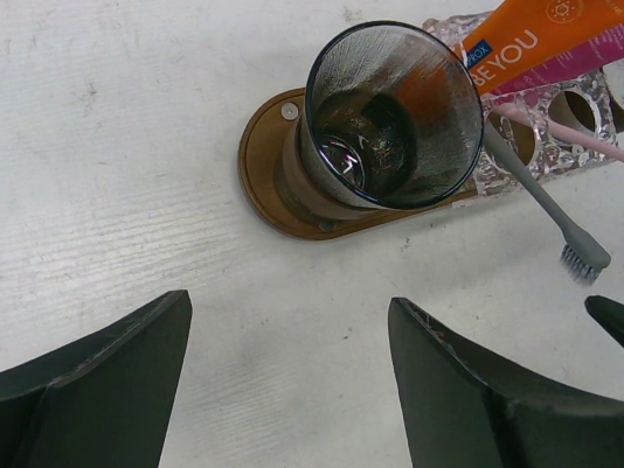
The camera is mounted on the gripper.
the spot at pixel x=260, y=347 distance to camera: 12.0 inches
the spot at pixel x=5, y=438 distance from lens: 2.3 inches
the spot at pixel x=137, y=381 depth estimate: 4.1 inches
straight-line distance the spot at pixel x=5, y=438 to the spot at pixel x=159, y=437: 2.7 inches
